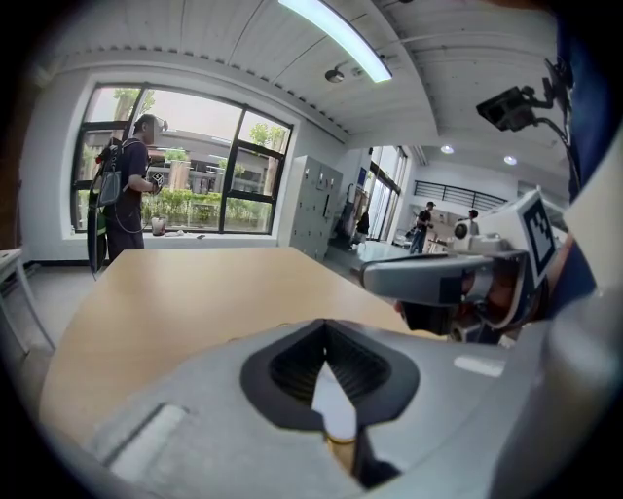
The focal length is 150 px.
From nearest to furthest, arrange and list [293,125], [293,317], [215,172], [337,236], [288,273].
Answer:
[293,317] → [288,273] → [215,172] → [293,125] → [337,236]

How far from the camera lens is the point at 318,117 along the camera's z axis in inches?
80.85

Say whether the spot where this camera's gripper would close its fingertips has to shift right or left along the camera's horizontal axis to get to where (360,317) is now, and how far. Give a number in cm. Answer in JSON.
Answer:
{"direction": "right", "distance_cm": 13.0}

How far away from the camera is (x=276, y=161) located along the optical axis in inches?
91.24

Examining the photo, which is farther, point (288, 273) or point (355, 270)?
point (355, 270)

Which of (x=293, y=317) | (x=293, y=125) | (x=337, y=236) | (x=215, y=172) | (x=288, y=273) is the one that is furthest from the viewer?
(x=337, y=236)

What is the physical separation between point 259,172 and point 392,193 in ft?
17.024

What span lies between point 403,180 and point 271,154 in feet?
18.822

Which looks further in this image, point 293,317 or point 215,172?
point 215,172

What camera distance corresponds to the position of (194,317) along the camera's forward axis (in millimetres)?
269

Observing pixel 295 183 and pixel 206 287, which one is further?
pixel 295 183

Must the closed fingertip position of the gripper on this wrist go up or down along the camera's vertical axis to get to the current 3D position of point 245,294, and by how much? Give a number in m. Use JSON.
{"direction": "down", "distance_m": 0.095}

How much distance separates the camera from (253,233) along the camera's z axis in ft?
8.295

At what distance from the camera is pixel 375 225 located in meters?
5.265

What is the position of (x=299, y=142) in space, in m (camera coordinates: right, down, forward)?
(-0.287, -1.744, 2.147)

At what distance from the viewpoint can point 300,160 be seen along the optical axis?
2036mm

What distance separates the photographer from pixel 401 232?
5.939 metres

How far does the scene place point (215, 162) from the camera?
174.8cm

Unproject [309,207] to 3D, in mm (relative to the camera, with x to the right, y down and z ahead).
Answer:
(-115, -622, 2247)

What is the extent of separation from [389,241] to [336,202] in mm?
4507

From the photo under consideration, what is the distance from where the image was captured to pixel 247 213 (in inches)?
92.97

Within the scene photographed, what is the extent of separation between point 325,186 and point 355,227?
5.576 feet

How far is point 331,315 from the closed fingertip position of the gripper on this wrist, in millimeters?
340

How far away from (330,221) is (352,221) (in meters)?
0.777

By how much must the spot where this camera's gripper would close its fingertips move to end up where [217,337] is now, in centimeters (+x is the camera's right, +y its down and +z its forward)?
(-21.7, 13.9, 13.5)

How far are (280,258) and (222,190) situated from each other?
6.426ft

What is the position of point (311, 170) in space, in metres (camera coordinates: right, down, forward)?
(-0.067, -1.153, 2.053)
